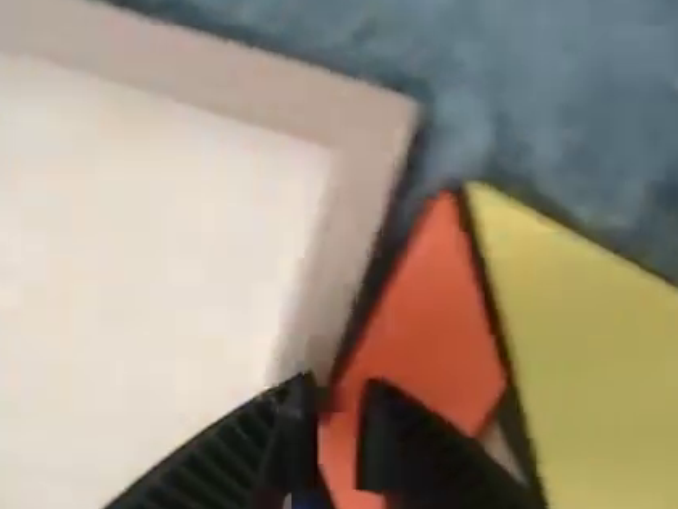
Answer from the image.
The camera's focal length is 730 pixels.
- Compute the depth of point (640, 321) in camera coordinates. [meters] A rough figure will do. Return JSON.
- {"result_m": 0.12}
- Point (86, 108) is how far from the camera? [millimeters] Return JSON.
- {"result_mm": 117}
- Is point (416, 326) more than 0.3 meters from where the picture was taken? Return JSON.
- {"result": false}
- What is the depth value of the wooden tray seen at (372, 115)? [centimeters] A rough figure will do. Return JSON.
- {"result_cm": 11}
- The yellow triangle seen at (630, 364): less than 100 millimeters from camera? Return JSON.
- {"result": false}
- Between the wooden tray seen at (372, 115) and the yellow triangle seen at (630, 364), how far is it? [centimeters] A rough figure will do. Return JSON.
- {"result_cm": 6}
